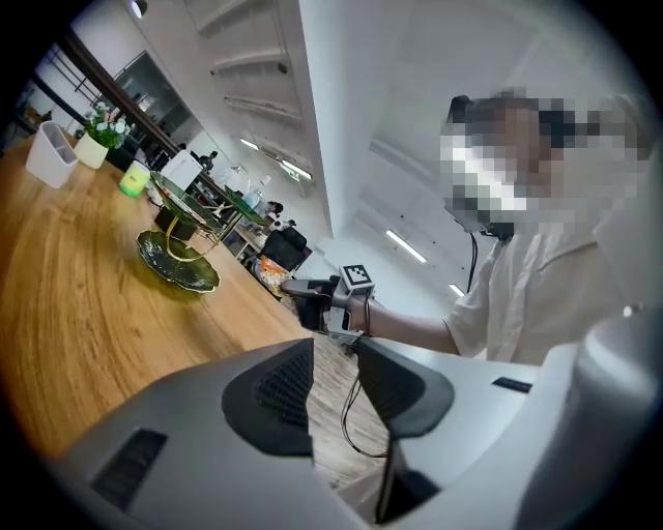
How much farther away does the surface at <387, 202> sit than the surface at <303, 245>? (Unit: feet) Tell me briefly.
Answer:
Close to 5.8 feet.
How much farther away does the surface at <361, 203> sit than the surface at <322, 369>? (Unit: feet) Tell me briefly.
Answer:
Close to 8.4 feet.
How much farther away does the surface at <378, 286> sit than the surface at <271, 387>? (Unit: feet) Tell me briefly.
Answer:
Close to 15.5 feet.
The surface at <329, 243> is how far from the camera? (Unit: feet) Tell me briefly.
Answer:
About 16.4 feet from the camera.
